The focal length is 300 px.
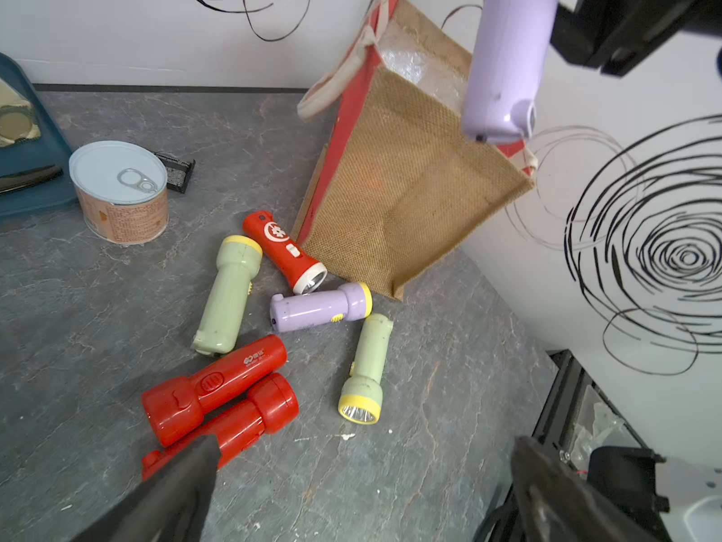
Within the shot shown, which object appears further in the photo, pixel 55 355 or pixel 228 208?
pixel 228 208

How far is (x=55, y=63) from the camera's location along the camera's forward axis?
0.390m

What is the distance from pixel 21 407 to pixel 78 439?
0.046 m

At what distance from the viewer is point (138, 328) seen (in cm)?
29.2

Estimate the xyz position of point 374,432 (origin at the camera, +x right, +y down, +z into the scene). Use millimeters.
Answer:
(16, 173, 346)

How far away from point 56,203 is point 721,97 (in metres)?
0.768

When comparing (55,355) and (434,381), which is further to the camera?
(434,381)

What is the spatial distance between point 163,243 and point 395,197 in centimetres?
26.9

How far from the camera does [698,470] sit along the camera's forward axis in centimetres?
27.2

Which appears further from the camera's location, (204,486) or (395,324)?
(395,324)

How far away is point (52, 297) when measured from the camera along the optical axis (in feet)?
0.898

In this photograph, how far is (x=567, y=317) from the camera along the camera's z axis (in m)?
0.579

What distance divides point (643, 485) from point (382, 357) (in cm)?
27.9

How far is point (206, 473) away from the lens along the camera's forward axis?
88mm

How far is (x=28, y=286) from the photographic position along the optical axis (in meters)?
0.270

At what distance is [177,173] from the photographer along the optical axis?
1.245ft

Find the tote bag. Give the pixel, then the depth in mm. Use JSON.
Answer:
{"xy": [403, 188], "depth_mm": 349}

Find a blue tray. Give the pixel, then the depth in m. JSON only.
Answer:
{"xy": [4, 206], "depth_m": 0.287}

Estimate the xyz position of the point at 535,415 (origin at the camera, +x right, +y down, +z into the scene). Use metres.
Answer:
(0.278, 0.215, 0.474)
